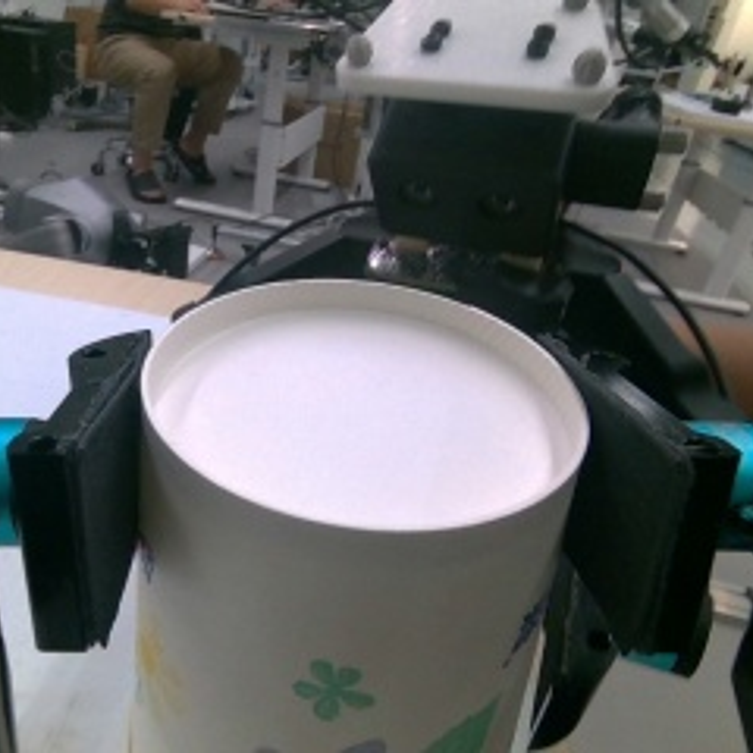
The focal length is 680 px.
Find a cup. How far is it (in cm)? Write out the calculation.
Location: (368, 425)
Endpoints: (144, 513), (561, 523)
Size in the image = √((561 − 144)² + (523 − 513)²) = 417 px
True size ≈ 4.8 cm
Depth = focal length × true size ÷ size in the image = 680 × 4.8 ÷ 417 = 7.8 cm
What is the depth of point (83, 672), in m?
0.246
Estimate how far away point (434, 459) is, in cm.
7.9
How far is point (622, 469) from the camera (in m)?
0.081
